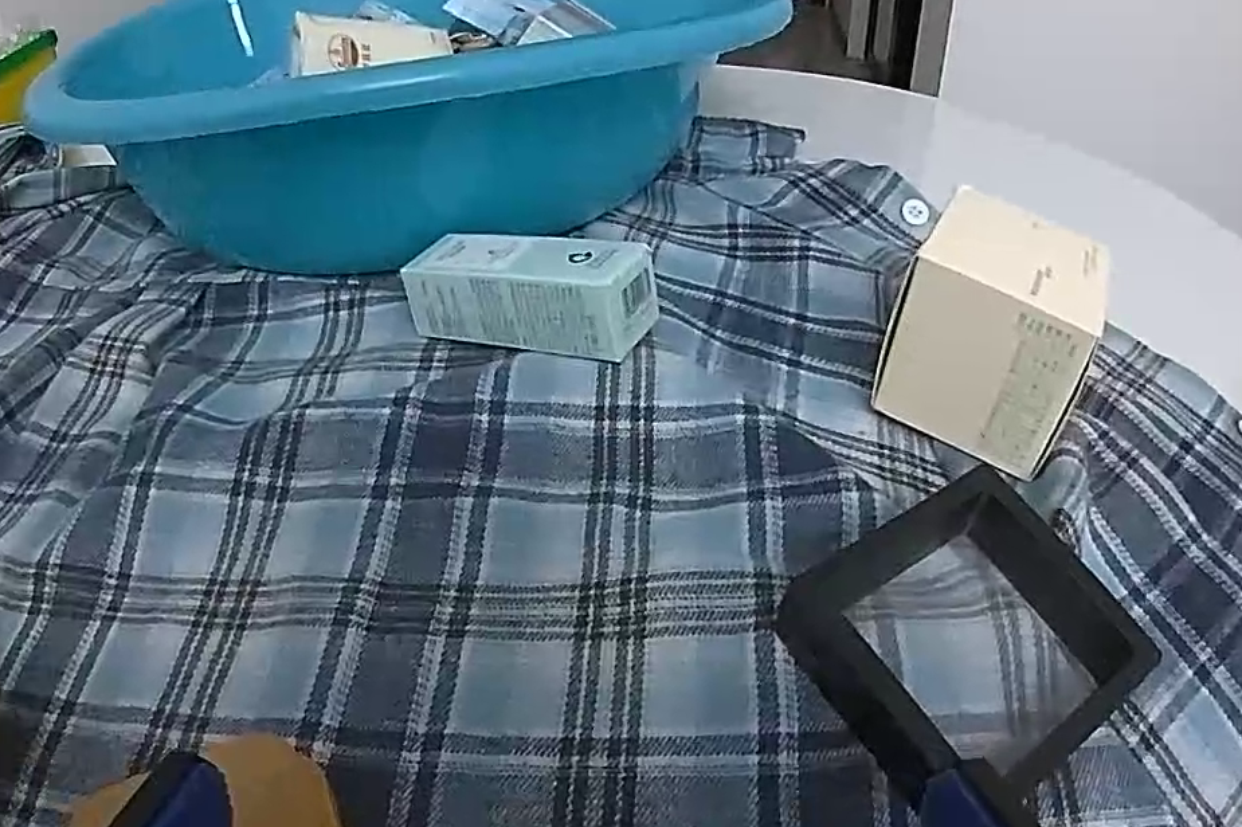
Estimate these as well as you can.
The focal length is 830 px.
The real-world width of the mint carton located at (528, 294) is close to four centimetres.
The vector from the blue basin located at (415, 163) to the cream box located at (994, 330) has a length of eighteen centimetres.
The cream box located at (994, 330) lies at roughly twenty centimetres from the camera.
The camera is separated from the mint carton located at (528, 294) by twenty-four centimetres.
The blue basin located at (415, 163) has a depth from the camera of twenty-five centimetres.
